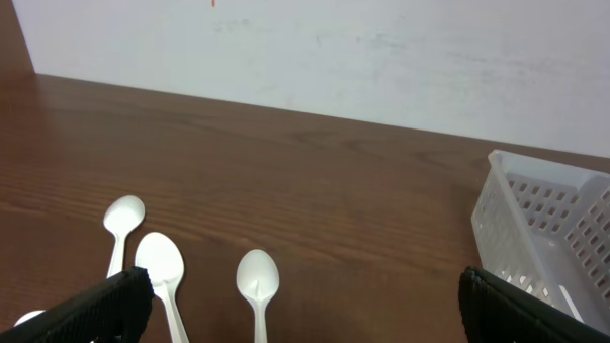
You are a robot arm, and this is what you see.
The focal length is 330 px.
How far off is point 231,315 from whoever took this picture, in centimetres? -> 26.0 cm.
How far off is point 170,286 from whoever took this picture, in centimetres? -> 26.8 cm.
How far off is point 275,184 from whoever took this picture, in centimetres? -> 41.4 cm.
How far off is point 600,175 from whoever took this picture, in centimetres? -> 34.0 cm.
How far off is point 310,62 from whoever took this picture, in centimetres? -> 56.7 cm.
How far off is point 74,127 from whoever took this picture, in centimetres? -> 47.0 cm.
